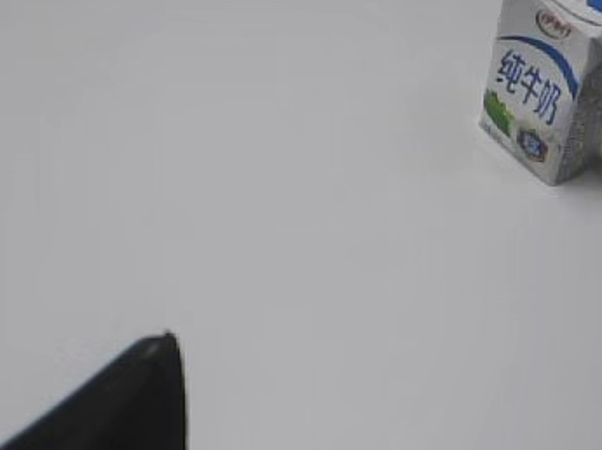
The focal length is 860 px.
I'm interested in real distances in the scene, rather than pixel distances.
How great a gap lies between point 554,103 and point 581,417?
0.152 metres

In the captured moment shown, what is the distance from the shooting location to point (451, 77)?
517 mm

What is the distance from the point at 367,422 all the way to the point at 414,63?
24.8 cm

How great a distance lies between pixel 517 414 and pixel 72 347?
7.85 inches

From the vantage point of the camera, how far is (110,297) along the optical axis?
42.1 centimetres

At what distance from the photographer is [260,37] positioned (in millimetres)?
552

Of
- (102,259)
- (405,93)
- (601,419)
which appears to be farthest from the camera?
(405,93)

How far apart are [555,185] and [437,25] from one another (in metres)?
0.158

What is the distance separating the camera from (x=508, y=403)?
36.9 cm

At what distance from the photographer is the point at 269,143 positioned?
48.5 cm

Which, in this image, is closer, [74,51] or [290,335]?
[290,335]

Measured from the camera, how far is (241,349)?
39.7 centimetres

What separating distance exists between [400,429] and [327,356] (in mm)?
48

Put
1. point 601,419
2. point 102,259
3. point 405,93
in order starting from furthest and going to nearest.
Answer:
1. point 405,93
2. point 102,259
3. point 601,419

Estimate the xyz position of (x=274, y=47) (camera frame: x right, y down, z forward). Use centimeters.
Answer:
(-1.7, -11.3, 54.4)

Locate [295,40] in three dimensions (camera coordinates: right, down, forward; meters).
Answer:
(-0.004, -0.118, 0.548)

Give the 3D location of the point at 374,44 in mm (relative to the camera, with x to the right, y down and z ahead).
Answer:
(47, -116, 542)

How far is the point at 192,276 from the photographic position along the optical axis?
0.426 m

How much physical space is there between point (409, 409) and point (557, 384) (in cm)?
6.7

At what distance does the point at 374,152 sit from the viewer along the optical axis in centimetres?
47.7

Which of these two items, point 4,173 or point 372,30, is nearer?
point 4,173

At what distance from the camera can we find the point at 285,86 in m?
0.517

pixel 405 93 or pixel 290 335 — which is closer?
pixel 290 335
